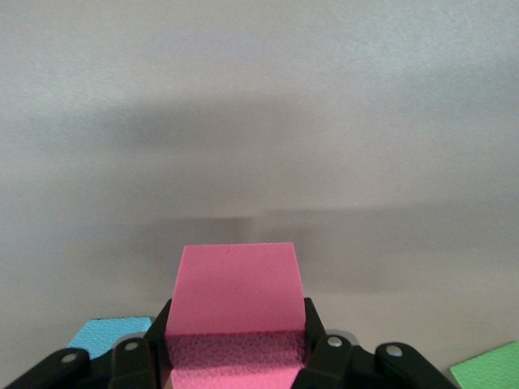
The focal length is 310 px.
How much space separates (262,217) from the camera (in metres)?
0.234

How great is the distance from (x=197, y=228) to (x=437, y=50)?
0.200 metres

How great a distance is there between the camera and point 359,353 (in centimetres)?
11.2

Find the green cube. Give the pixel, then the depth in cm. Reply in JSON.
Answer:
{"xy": [487, 372], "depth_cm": 24.9}

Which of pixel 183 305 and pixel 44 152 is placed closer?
pixel 183 305

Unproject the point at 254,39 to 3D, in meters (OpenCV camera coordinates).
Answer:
(-0.005, -0.098, 0.195)

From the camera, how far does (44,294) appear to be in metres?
0.272

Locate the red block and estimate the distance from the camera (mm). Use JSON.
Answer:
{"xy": [235, 301], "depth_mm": 134}

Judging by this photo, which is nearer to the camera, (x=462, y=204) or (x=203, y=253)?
(x=203, y=253)

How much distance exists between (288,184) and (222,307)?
0.372 ft

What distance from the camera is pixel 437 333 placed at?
0.846 ft

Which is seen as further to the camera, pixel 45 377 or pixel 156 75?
pixel 156 75

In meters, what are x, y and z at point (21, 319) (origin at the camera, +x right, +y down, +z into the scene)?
(-0.219, 0.112, 0.283)

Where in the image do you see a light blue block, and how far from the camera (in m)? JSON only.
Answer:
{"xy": [110, 332], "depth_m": 0.268}

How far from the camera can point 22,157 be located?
0.761 feet

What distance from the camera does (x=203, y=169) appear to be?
8.85 inches

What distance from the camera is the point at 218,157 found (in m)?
0.221

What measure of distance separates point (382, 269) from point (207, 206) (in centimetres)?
14.2

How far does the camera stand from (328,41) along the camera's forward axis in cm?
19.2

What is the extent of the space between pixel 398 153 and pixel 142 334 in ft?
0.608
